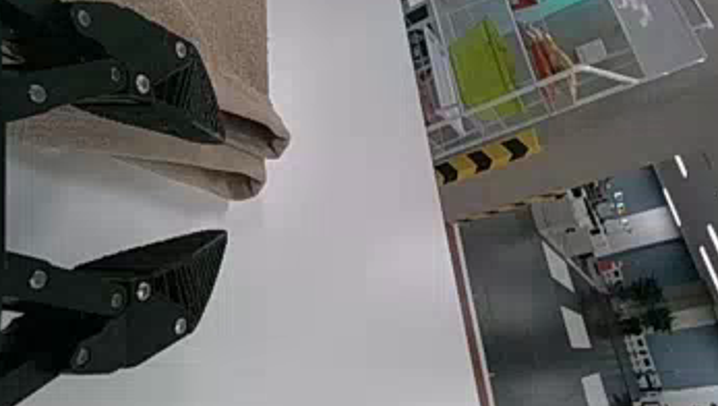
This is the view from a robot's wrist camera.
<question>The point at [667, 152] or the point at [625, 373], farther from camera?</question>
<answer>The point at [625, 373].</answer>
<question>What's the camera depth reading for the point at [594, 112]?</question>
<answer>Approximately 6.8 ft.</answer>
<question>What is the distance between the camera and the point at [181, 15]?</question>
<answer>Approximately 0.8 ft.</answer>
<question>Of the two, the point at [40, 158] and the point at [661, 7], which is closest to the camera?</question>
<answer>The point at [40, 158].</answer>
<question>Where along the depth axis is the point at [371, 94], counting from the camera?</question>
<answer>Approximately 1.7 ft.</answer>
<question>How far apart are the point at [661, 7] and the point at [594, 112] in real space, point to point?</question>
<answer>Approximately 1.9 ft.</answer>
